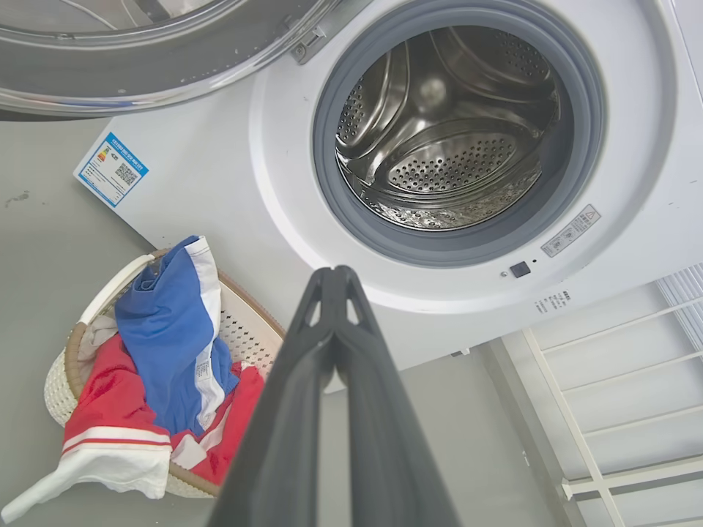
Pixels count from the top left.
Roughly how far is the white rack at (652, 367) from pixel (689, 93) in the actual scene? Tell me briefly.
=> 1768 mm
Roughly how far is pixel (602, 143) from pixel (81, 266) in the actual scene? Tell me briefly.
=> 707 mm
Roughly how far is pixel (622, 244) from pixel (631, 205) in the actual scene? Tell me briefly.
=> 51 mm
